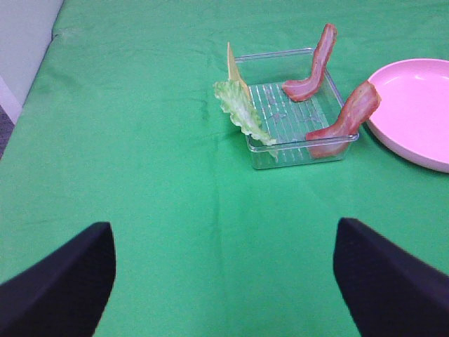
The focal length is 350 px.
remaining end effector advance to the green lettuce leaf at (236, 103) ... 0.32m
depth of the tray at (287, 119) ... 0.50m
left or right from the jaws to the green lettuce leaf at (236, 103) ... right
